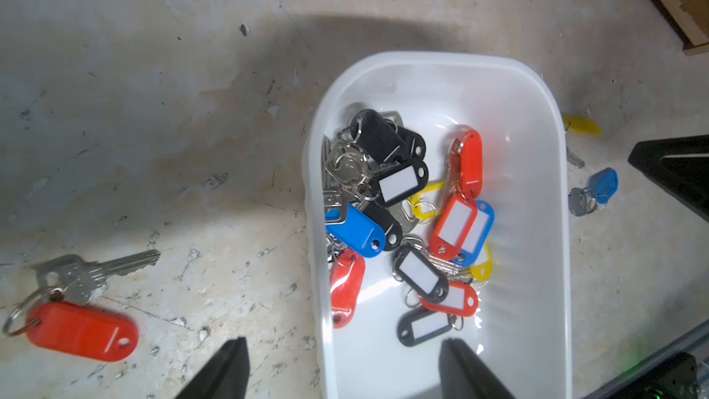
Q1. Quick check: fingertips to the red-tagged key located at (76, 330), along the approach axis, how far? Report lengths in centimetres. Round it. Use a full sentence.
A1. Measured along the approach axis, the fingertips are short of the red-tagged key located at (76, 330) by 4 centimetres.

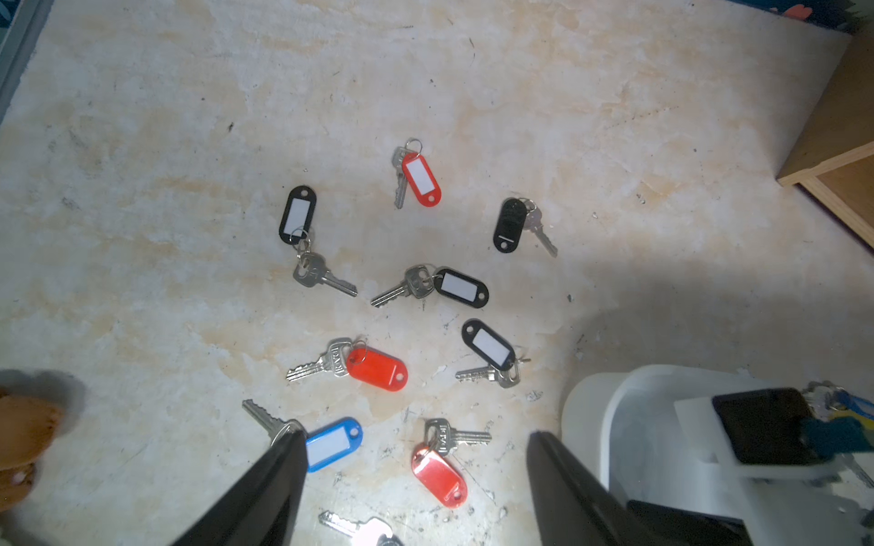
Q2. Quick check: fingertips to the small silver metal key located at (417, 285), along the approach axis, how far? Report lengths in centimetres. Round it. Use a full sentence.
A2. Measured along the approach axis, the fingertips are short of the small silver metal key located at (417, 285) by 16 centimetres.

